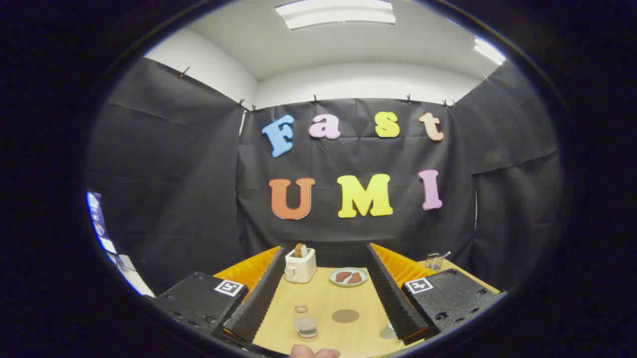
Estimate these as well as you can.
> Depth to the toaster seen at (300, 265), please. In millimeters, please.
620
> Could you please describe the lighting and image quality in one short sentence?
The scene is brightly lit from overhead, with a round fisheye view, dark corners and slightly soft detail.
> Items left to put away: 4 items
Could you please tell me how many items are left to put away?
4 items
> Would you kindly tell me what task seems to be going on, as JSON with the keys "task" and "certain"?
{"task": "possibly handling food or items on a table with a gripper", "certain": false}
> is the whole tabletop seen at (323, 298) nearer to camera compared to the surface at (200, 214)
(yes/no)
Yes
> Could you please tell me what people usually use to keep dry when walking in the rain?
An umbrella or raincoat
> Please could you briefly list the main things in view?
Gripper jaws, toaster, plate of food, table, colourful letters, black curtains
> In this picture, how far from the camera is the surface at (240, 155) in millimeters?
1053
